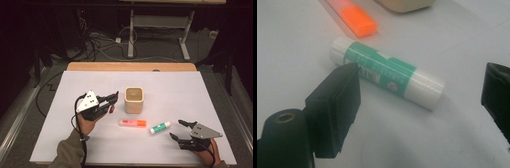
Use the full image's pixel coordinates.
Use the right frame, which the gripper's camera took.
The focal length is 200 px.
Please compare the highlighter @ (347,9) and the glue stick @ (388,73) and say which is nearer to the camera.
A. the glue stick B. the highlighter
A
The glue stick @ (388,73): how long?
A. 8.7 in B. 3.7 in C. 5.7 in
B
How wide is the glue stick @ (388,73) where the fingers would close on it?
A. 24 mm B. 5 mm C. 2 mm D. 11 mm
A
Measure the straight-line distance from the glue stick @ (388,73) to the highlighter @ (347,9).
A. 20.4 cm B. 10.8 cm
B
